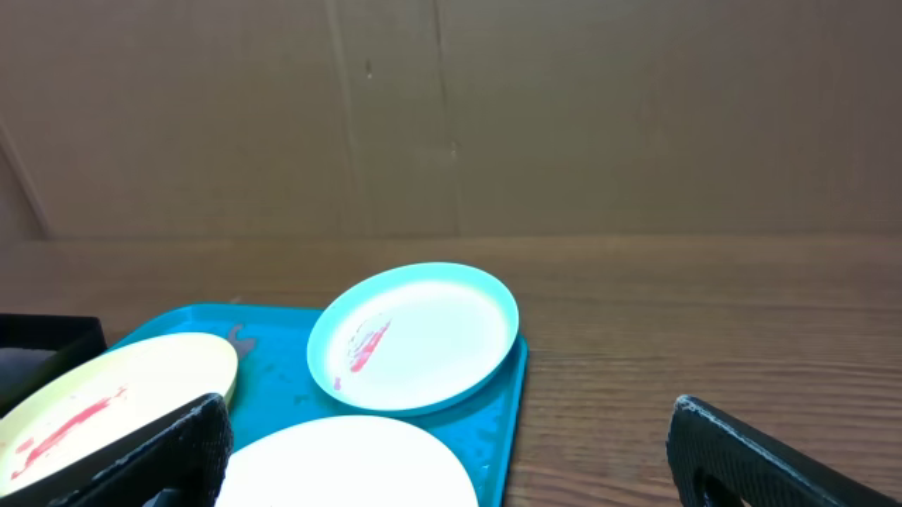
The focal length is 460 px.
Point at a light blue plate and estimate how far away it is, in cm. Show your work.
Pixel: (416, 338)
Endpoints: (308, 354), (517, 325)
Apparent span = √((517 − 308)² + (354 − 325)²) = 211 px
True span ≈ 18.2 cm
Distance from the camera = focal length × true span / apparent span = 460 × 18.2 / 211 = 39.7 cm
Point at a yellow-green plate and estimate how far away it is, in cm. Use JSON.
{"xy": [121, 395], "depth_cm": 40.6}
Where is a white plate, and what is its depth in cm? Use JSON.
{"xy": [346, 462], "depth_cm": 30.4}
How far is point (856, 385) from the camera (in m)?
0.32
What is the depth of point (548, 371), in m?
0.38
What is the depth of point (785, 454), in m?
0.07
